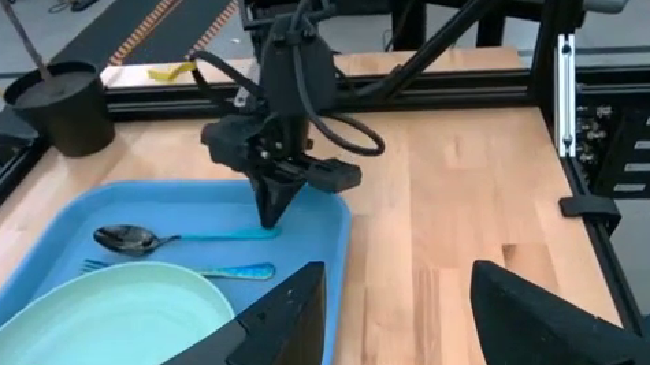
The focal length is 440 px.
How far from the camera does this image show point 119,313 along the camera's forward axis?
441mm

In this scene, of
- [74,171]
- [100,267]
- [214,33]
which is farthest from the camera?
[214,33]

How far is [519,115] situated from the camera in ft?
1.972

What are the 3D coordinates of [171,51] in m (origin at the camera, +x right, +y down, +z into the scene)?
(-0.897, -0.771, 2.726)

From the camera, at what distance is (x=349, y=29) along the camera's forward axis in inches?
105.09

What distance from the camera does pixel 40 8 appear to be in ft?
12.075

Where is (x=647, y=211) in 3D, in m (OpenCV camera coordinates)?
(1.126, 0.098, 1.456)

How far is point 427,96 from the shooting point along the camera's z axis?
0.637 meters

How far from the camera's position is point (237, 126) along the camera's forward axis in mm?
448

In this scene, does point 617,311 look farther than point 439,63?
No

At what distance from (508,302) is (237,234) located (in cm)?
44.8

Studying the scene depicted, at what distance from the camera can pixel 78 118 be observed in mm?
620

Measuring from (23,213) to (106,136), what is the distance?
15.0 cm

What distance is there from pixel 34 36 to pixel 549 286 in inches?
151.04

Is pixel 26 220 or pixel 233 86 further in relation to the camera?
pixel 233 86

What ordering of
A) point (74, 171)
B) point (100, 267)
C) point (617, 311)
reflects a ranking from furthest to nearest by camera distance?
1. point (74, 171)
2. point (100, 267)
3. point (617, 311)

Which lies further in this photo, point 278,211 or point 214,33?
point 214,33

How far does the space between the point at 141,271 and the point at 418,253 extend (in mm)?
279

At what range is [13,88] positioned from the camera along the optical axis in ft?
2.050

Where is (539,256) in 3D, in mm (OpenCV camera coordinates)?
(218, 75, 430)

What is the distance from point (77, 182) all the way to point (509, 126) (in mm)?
588

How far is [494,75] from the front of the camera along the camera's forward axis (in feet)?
2.123

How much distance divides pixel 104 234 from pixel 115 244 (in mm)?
16
